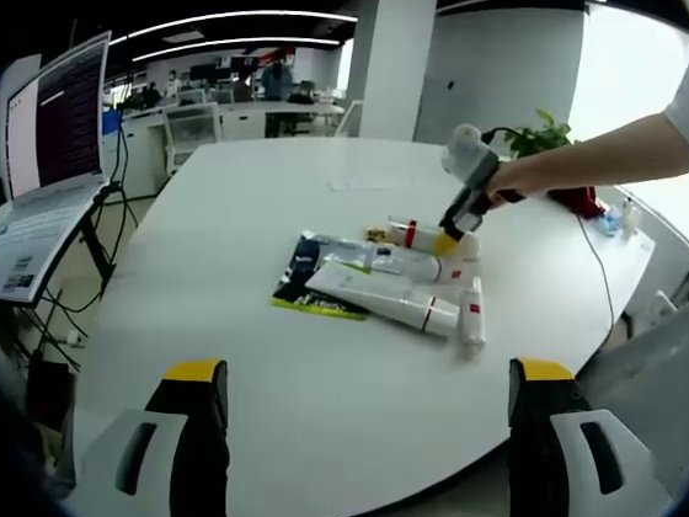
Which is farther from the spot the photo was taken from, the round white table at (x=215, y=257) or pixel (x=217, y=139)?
pixel (x=217, y=139)
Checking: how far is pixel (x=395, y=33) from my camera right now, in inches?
It's roughly 78.3 inches from the lens.
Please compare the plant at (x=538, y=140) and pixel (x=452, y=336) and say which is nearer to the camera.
Pixel (x=452, y=336) is closest.
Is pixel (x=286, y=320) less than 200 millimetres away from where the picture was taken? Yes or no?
no
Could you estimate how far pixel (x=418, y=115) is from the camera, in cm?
333.0 centimetres from the camera.
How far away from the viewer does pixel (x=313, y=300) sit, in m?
Close to 0.319 metres.
